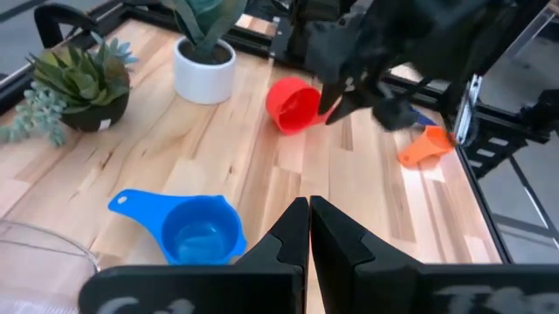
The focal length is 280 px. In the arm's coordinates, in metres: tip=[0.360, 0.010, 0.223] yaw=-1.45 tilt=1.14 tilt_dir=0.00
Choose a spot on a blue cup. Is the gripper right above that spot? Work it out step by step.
Blue cup: at (193, 225)
Spot straight below the gripper: below the picture
Error right in the picture ≈ -0.058 m
Error up in the picture ≈ 0.108 m
Picture right, in the arm's axes = (cos(yaw), sin(yaw)) = (cos(-1.45), sin(-1.45)) = (0.121, -0.993)
Picture up, in the arm's axes = (-sin(yaw), cos(yaw)) = (0.993, 0.121)
Move = error right × picture right + error up × picture up = -0.058 × (0.121, -0.993) + 0.108 × (0.993, 0.121) = (0.100, 0.071) m
Goal = tip + move = (0.360, 0.010) + (0.100, 0.071) = (0.460, 0.081) m
Length of the move = √(0.100² + 0.071²) = 0.123 m
Lined up (within 0.02 m)? 0.123 ≥ 0.02, so no
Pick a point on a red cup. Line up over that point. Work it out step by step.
Red cup: at (293, 97)
Spot straight below the gripper: below the picture
Error right in the picture ≈ 0.052 m
Error up in the picture ≈ 0.346 m
Picture right, in the arm's axes = (cos(yaw), sin(yaw)) = (cos(-1.45), sin(-1.45)) = (0.121, -0.993)
Picture up, in the arm's axes = (-sin(yaw), cos(yaw)) = (0.993, 0.121)
Move = error right × picture right + error up × picture up = 0.052 × (0.121, -0.993) + 0.346 × (0.993, 0.121) = (0.350, -0.010) m
Goal = tip + move = (0.360, 0.010) + (0.350, -0.010) = (0.710, 0.000) m
Length of the move = √(0.350² + (-0.010)²) = 0.350 m
Lined up before the move (within 0.02 m)? 0.350 ≥ 0.02, so no
